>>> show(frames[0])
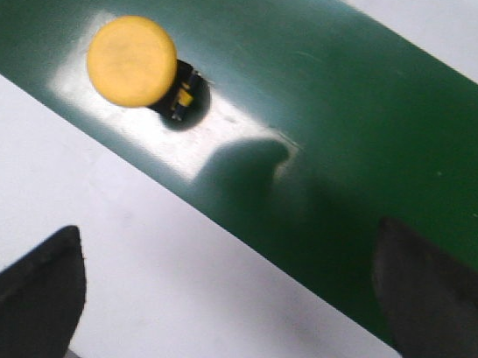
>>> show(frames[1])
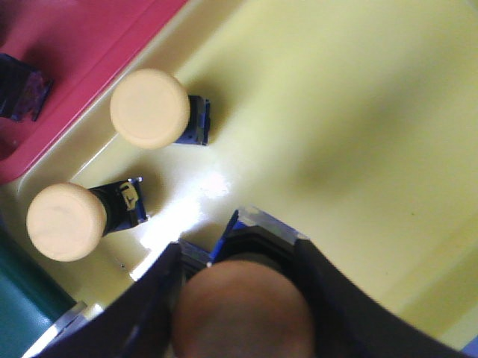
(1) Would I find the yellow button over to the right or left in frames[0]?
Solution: left
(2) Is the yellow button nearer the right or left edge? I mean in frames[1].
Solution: left
